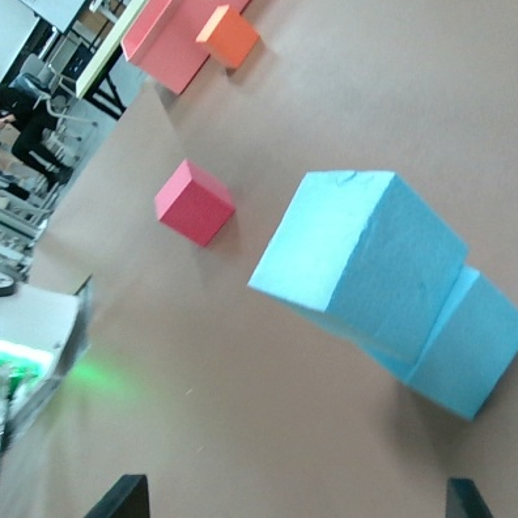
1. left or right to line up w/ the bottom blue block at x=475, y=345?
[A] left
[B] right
[B] right
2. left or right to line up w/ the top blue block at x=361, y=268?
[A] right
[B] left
[A] right
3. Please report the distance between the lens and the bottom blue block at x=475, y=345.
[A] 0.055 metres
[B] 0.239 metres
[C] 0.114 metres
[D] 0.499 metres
[B] 0.239 metres
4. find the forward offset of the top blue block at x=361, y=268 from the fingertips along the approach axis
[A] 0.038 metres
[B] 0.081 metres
[A] 0.038 metres
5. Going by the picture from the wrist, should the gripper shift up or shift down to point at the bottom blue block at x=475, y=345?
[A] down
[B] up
[B] up
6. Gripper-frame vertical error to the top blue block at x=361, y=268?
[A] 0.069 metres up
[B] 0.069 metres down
[A] 0.069 metres up
